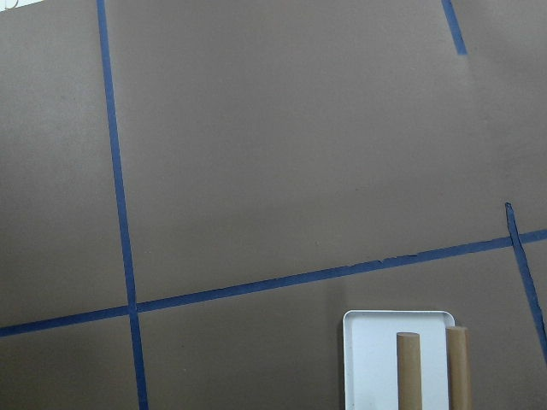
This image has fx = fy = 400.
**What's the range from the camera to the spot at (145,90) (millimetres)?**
About 468 millimetres.

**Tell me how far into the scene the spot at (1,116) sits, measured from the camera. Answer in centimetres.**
Estimated at 48 centimetres.

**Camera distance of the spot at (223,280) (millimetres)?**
That's 421 millimetres.

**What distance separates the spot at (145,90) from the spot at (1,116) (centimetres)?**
Around 19 centimetres, point to point.

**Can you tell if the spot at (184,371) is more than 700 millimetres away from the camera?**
nope

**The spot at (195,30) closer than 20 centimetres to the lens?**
nope

